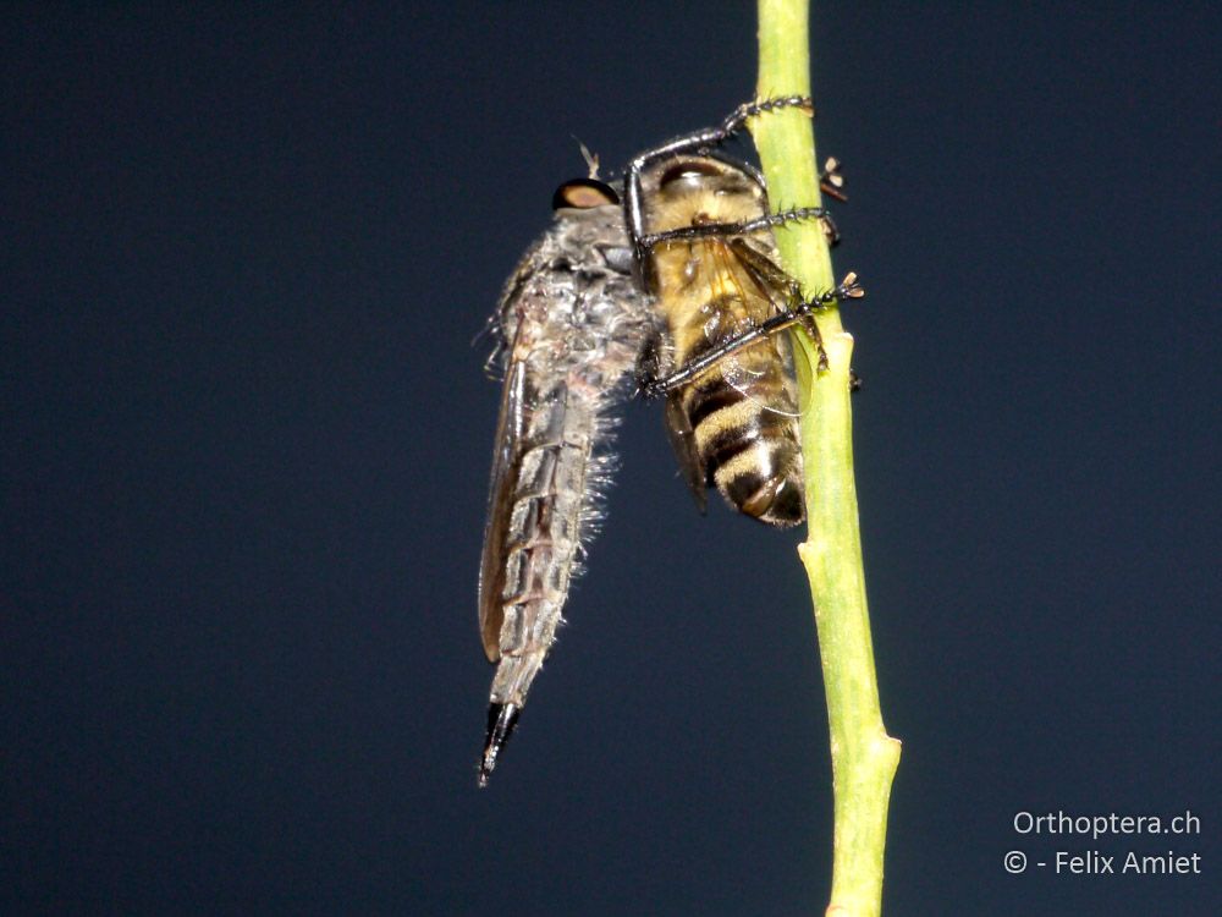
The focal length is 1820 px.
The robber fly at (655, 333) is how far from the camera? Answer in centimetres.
Approx. 6 centimetres
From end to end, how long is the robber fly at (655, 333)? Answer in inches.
Approx. 1 inch
